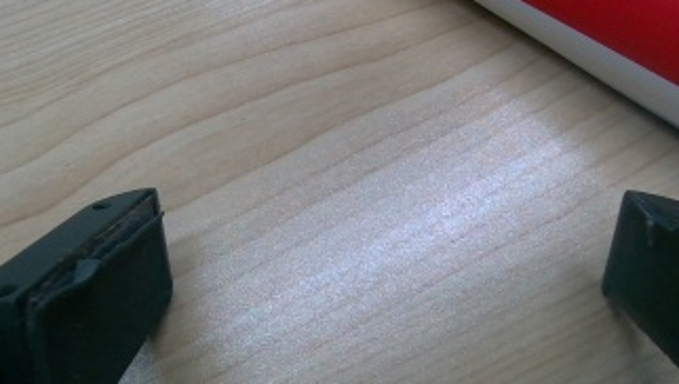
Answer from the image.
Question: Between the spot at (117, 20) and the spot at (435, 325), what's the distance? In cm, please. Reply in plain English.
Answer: In the real scene, the spot at (117, 20) and the spot at (435, 325) are separated by 11.8 centimetres, point to point.

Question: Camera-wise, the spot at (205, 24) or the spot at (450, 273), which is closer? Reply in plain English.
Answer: Of the spot at (205, 24) and the spot at (450, 273), nearest the camera position is the spot at (450, 273).

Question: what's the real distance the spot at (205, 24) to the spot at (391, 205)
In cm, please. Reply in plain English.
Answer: In the real scene, the spot at (205, 24) and the spot at (391, 205) are separated by 7.4 centimetres, point to point.

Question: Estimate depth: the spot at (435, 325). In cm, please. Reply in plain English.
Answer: The spot at (435, 325) appears at a camera distance of 9.6 centimetres.

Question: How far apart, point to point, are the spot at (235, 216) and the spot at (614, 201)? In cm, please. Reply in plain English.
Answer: The straight-line distance between the spot at (235, 216) and the spot at (614, 201) is 9.0 centimetres.

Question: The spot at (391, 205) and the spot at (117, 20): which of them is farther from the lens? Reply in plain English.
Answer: Looking at the spot at (391, 205) and the spot at (117, 20), the one further back is the spot at (117, 20).

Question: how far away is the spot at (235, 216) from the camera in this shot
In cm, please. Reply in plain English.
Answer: The distance from the camera to the spot at (235, 216) is 10.7 centimetres.

